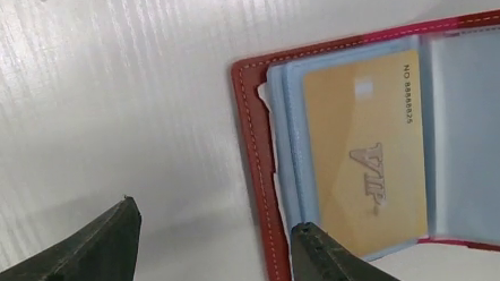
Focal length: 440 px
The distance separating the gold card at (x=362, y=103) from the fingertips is 8.4 cm.
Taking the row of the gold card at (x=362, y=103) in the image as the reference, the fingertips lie below it.
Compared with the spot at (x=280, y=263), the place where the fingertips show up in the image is higher.
